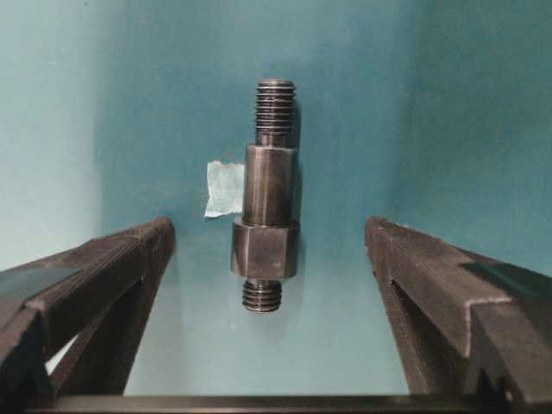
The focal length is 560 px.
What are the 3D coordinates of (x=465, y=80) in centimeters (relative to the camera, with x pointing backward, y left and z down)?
(-16.7, -5.8, -4.0)

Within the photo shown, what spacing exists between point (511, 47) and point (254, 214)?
91 mm

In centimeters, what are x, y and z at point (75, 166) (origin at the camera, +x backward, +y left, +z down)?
(-16.6, 5.8, -1.4)

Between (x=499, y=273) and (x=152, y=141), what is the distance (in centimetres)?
10.5

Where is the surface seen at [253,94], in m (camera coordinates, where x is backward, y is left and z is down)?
(-0.164, 0.006, -0.035)

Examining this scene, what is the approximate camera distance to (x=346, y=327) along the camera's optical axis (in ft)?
0.61

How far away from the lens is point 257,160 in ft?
0.52

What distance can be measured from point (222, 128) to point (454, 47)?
72 millimetres

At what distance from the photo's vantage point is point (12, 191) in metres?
0.17

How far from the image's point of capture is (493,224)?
0.18 metres

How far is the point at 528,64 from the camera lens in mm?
167

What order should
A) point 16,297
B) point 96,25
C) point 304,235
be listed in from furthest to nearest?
point 304,235
point 96,25
point 16,297

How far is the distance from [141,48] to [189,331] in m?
0.09

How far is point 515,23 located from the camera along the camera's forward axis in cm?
16.4

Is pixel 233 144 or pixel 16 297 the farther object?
pixel 233 144

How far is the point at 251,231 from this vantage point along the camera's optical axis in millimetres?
161

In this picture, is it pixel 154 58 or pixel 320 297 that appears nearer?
pixel 154 58

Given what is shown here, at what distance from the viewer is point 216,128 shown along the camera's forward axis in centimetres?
16.6

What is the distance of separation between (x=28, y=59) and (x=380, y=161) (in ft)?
0.35

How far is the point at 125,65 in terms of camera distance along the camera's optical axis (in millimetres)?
160

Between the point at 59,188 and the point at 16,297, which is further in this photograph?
the point at 59,188

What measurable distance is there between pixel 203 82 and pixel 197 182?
30mm

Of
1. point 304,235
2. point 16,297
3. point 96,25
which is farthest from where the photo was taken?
point 304,235
